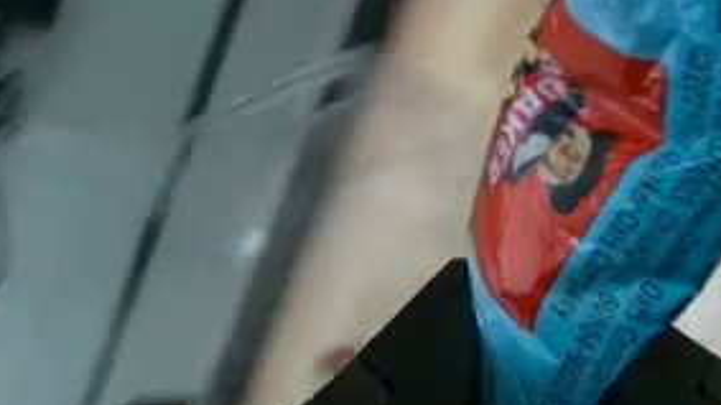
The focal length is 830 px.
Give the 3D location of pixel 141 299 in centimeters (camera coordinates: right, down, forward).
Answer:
(-54.2, 23.8, 214.9)

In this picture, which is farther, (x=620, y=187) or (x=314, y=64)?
(x=314, y=64)

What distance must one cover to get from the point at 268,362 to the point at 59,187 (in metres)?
2.110

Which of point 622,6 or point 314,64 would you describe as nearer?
point 622,6

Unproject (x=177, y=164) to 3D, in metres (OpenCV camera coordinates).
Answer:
(-0.449, -0.099, 2.100)

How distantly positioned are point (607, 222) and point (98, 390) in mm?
2319

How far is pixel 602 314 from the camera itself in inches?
2.72

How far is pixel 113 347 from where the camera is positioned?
86.94 inches

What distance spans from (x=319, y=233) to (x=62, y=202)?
211.3 centimetres

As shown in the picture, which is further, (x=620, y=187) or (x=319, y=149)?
(x=319, y=149)

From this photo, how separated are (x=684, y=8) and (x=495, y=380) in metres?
0.037

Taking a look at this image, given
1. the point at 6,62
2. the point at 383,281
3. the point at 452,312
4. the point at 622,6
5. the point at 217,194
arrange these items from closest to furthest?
the point at 622,6
the point at 452,312
the point at 383,281
the point at 217,194
the point at 6,62

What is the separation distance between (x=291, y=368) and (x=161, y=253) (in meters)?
1.658

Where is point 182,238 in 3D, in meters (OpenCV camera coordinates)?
(-0.425, 0.083, 2.059)

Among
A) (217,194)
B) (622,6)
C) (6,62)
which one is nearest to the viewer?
(622,6)

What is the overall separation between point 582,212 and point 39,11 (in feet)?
9.096

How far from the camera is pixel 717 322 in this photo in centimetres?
33.7

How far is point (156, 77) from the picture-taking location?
218.8cm

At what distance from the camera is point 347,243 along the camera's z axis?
492 mm

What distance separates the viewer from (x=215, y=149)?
201.3 cm

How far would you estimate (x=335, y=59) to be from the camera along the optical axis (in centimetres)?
48.4

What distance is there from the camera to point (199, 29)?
2074 mm

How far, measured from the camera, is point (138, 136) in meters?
2.218
